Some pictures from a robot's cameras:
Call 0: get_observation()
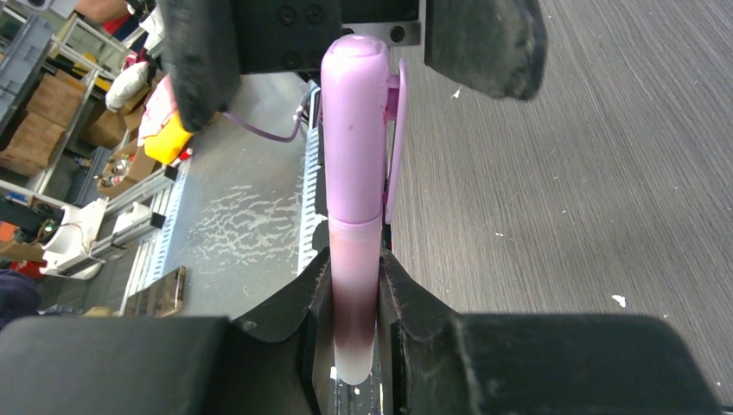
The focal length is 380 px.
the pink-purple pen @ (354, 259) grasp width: 1.5 cm
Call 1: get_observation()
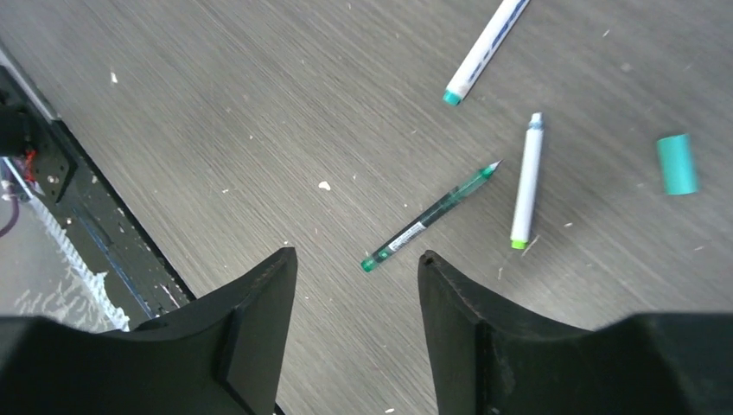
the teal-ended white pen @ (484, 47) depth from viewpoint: 22.4 cm
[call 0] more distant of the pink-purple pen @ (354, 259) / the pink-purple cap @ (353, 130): The pink-purple pen
